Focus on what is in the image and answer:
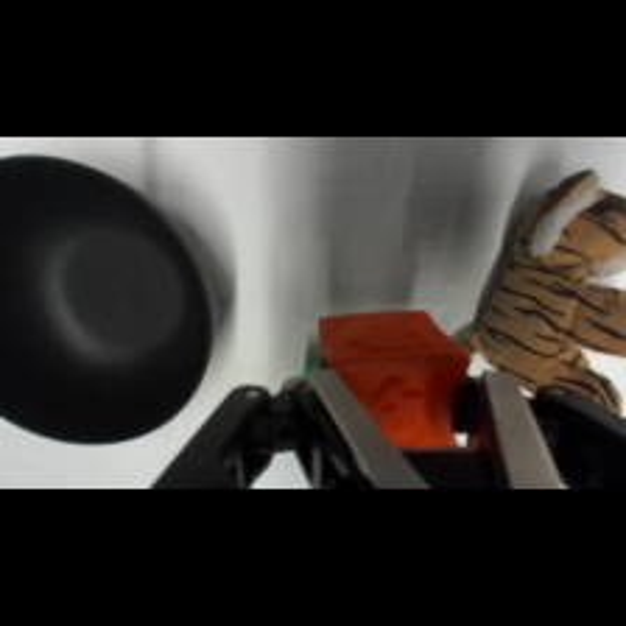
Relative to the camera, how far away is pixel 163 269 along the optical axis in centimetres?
25.5

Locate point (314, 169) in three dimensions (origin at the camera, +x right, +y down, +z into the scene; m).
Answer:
(0.000, -0.102, 0.231)

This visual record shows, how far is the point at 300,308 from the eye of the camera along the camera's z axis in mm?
260

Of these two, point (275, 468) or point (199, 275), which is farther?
point (275, 468)

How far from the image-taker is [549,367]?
0.665 feet

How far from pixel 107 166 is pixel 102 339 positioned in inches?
5.15

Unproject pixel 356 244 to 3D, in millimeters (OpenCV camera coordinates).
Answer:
(30, -53, 245)

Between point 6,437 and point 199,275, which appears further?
point 6,437

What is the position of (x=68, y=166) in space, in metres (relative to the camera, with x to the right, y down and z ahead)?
(-0.131, -0.081, 0.180)

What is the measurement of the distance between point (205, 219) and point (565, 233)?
0.755 feet

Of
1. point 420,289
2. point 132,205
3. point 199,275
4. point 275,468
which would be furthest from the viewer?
point 275,468

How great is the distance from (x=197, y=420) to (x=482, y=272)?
258 millimetres

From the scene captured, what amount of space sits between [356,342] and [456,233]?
0.150m

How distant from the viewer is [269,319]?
263mm

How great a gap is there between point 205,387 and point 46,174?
0.177m

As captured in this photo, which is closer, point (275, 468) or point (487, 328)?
point (487, 328)

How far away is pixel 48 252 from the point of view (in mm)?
247

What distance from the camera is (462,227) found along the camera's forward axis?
0.786 ft

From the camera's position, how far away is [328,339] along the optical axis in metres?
0.144

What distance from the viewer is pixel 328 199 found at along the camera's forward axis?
0.237m

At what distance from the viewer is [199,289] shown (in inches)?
9.83

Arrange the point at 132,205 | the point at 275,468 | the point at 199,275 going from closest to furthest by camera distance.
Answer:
1. the point at 199,275
2. the point at 132,205
3. the point at 275,468

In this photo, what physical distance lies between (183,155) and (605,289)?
0.278 m
